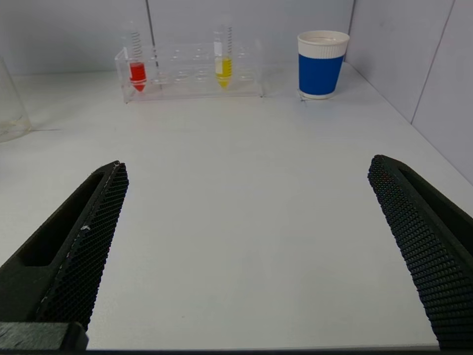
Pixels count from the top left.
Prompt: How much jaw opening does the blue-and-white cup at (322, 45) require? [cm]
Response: 6.4 cm

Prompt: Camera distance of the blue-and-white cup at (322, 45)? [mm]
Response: 463 mm

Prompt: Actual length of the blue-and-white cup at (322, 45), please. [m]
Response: 0.110 m

